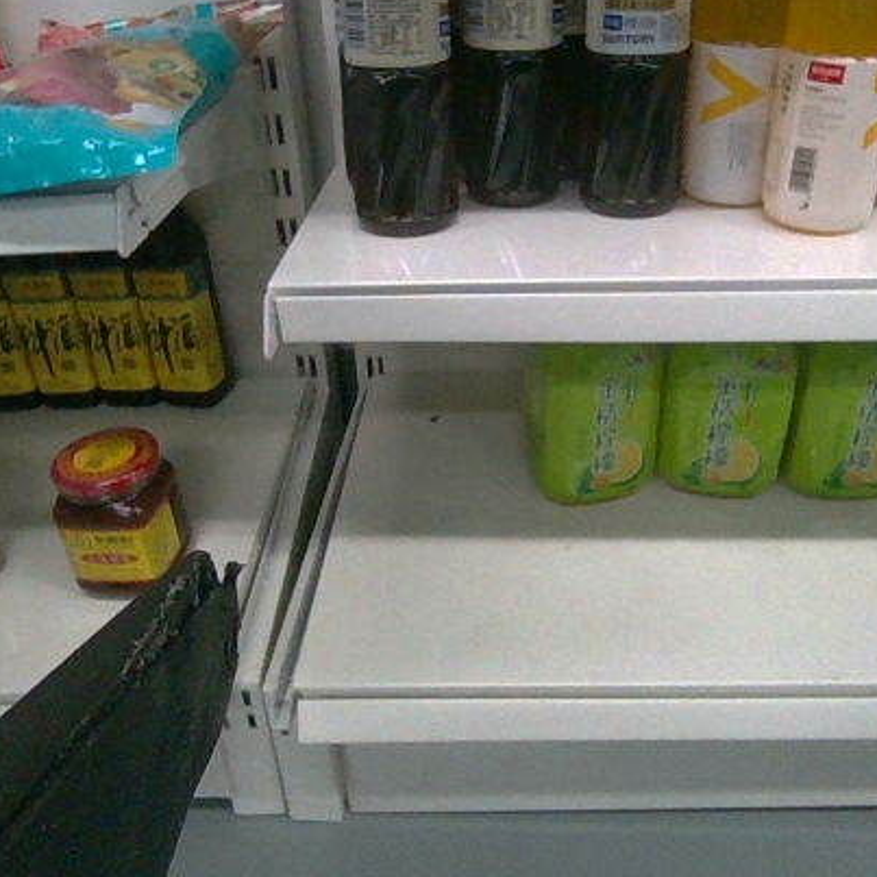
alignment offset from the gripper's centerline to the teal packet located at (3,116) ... left: 0.251m, down: 0.043m
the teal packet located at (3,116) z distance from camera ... 0.435m
